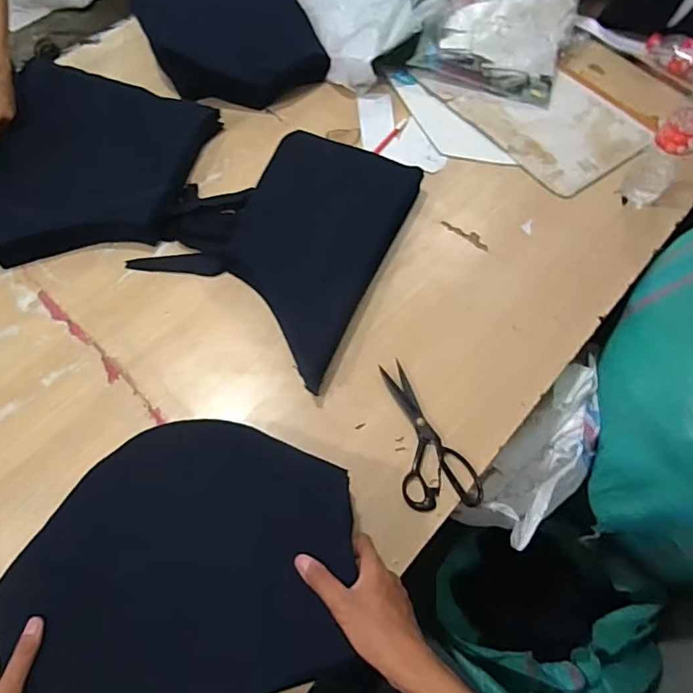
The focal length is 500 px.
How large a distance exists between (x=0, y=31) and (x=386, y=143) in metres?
0.739

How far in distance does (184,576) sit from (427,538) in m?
0.313

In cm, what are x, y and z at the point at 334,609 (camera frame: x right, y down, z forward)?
(-1.5, 25.9, 51.9)

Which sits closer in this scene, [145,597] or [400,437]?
[145,597]

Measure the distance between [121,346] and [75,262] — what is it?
193 millimetres

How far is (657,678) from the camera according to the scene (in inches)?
43.43

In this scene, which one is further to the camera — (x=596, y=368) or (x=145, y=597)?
(x=596, y=368)

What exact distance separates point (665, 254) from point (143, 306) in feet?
2.811

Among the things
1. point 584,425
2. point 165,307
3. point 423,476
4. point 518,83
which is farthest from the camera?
point 518,83

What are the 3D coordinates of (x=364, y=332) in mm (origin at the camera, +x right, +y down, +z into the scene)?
(23, -24, 805)

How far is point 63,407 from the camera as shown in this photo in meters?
0.711

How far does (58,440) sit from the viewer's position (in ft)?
2.264

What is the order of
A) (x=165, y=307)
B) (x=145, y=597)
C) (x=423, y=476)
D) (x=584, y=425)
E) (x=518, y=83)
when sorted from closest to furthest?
1. (x=145, y=597)
2. (x=423, y=476)
3. (x=165, y=307)
4. (x=584, y=425)
5. (x=518, y=83)

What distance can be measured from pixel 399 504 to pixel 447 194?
22.12 inches

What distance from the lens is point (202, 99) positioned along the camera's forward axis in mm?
993

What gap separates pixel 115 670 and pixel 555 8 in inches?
53.49

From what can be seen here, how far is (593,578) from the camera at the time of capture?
3.488 ft

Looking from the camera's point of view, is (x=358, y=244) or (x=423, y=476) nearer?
(x=423, y=476)

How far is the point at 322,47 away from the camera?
3.344ft

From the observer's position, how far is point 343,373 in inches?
30.46

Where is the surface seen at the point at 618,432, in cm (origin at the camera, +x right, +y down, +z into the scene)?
(42.5, 13.3, 86.7)

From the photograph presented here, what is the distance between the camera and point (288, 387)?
2.478 feet

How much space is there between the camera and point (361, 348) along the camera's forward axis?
792mm
